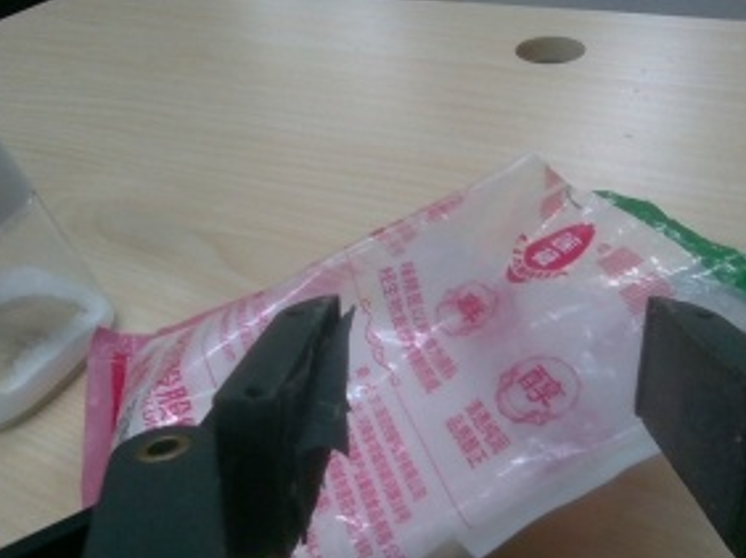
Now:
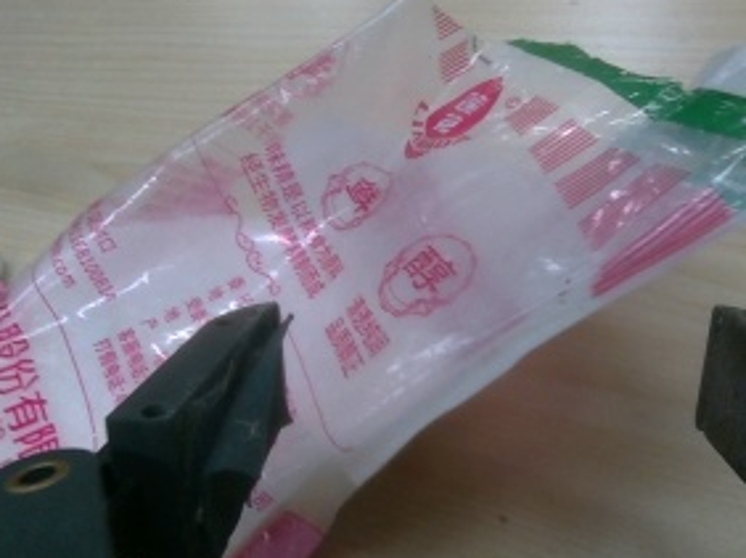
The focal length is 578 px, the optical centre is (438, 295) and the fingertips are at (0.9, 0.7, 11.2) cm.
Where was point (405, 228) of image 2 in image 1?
[515, 345]
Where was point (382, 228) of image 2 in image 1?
[492, 342]
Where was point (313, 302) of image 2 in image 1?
[431, 397]
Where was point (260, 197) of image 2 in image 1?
[389, 301]
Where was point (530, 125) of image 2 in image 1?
[619, 271]
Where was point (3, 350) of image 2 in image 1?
[172, 408]
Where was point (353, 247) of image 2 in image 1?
[464, 353]
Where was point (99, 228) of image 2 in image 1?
[261, 315]
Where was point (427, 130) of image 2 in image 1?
[526, 259]
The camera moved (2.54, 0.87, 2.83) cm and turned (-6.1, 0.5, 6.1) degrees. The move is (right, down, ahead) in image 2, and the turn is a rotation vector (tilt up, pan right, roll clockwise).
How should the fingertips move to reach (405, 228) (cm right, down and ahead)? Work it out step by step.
Match in image 1: (515, 345)
Lens distortion: small
Corrected for the turn = (515, 345) rotated by (6.1, -0.5, -6.1) degrees = (511, 275)
Shift in x = 511 - 405 = 106 px
Pixels from centre = 511 - 438 = 73 px
Depth = (focal length * move right - pixels from centre * move ahead) / shift = (578 * 2.54 - 73 * 2.83) / 106 = (1468.12 - 206.59) / 106 = 1261.53 / 106 = 11.9 cm
Right of the camera = (x - centre x) * depth / focal length = (405 - 438) * 11.9 / 578 = -0.7 cm
Down from the camera = (y - centre y) * depth / focal length = (228 - 295) * 11.9 / 578 = -1.4 cm
From the fingertips = (right, down, depth) - fingertips = (-0.7, -1.4, 11.9) - (0.9, 0.7, 11.2) = (-1.6, -2.1, 0.7) cm
Is that point where the fingertips would close? maybe
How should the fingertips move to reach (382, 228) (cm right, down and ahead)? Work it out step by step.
Match in image 1: (492, 342)
Lens distortion: small
Corrected for the turn = (492, 342) rotated by (6.1, -0.5, -6.1) degrees = (488, 275)
Shift in x = 488 - 382 = 106 px
Pixels from centre = 488 - 438 = 50 px
Depth = (focal length * move right - pixels from centre * move ahead) / shift = (578 * 2.54 - 50 * 2.83) / 106 = (1468.12 - 141.5) / 106 = 1326.62 / 106 = 12.5 cm
Right of the camera = (x - centre x) * depth / focal length = (382 - 438) * 12.5 / 578 = -1.2 cm
Down from the camera = (y - centre y) * depth / focal length = (228 - 295) * 12.5 / 578 = -1.4 cm
From the fingertips = (right, down, depth) - fingertips = (-1.2, -1.4, 12.5) - (0.9, 0.7, 11.2) = (-2.1, -2.1, 1.3) cm
Is that point where the fingertips would close? no
